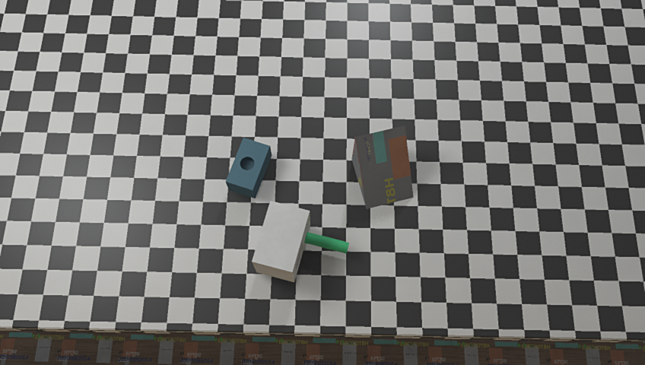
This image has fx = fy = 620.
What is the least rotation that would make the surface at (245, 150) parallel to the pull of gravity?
90 deg
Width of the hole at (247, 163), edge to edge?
0.019 metres
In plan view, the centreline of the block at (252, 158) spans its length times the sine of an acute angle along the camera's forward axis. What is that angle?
72 deg
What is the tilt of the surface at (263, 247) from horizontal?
0 deg
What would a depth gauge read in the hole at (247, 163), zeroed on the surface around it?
0.012 metres
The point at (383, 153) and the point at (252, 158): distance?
0.171 metres
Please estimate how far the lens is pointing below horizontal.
70 deg
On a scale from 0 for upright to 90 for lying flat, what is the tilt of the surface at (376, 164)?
45 deg
